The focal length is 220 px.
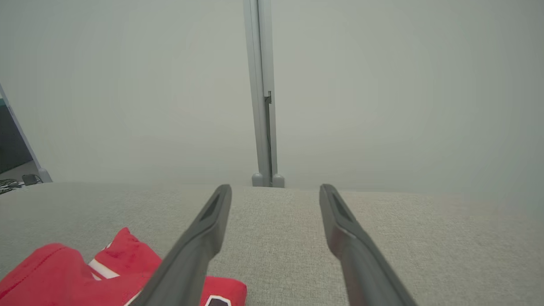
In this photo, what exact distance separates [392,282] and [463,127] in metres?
0.707

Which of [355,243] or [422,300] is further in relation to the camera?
[422,300]

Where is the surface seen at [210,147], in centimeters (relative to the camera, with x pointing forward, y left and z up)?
(73.8, 20.9, 2.0)

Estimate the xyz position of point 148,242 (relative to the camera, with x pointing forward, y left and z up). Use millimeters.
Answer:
(258, 153, -110)

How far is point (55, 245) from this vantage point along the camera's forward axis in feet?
0.678

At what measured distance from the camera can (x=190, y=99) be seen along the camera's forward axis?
691mm

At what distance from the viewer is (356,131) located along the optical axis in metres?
0.630

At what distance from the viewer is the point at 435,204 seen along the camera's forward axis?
0.329 m

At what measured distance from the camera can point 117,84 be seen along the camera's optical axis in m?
0.716

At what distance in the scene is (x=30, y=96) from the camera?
31.24 inches

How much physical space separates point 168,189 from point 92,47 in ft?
1.996

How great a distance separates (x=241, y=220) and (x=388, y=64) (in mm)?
527

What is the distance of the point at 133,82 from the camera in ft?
2.308

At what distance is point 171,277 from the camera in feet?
0.185

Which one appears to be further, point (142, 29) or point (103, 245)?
point (142, 29)

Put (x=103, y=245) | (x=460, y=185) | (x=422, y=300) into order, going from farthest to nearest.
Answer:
(x=460, y=185) → (x=103, y=245) → (x=422, y=300)

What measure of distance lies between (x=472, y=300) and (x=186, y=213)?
0.344m

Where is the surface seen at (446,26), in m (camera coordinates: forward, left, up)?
(0.508, -0.401, 0.291)

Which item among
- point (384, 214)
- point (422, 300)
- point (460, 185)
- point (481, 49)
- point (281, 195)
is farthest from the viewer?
point (460, 185)

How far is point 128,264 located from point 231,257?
0.347 ft

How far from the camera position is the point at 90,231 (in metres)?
0.286

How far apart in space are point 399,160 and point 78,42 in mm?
1055
